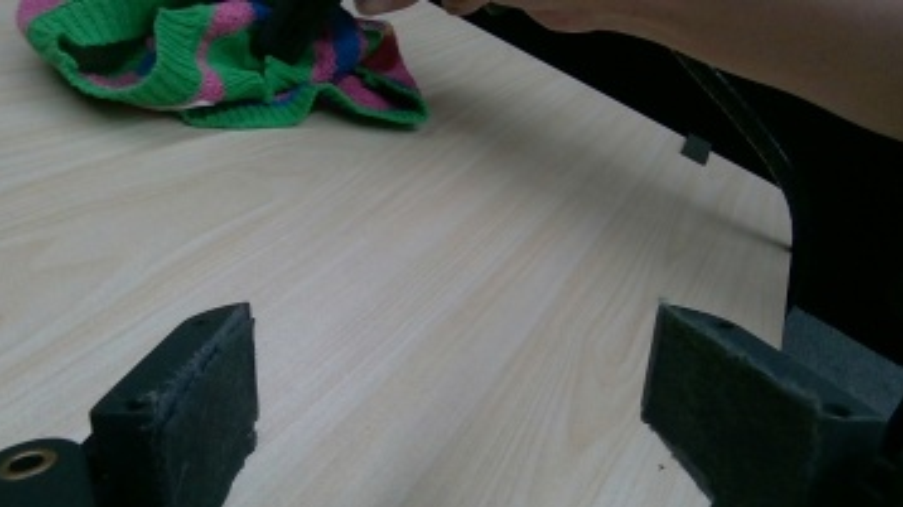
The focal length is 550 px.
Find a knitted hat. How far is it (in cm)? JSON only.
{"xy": [150, 54], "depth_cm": 26.2}
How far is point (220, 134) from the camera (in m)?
0.27
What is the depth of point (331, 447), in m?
0.17
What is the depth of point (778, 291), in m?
0.32
